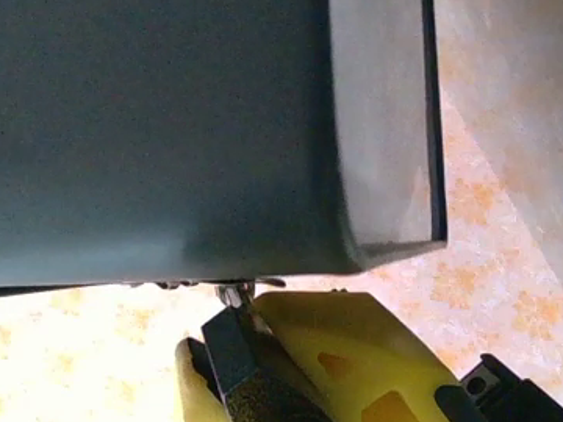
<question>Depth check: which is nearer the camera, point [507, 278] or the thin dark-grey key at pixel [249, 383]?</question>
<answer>The thin dark-grey key at pixel [249, 383].</answer>
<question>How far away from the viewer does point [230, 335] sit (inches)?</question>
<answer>4.2 in.</answer>
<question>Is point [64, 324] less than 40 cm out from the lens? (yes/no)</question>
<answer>No.</answer>
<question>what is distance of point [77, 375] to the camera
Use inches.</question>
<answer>31.0 in.</answer>
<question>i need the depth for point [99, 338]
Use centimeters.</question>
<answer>77.9 cm.</answer>
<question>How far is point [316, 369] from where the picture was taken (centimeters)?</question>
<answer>10.7 cm.</answer>
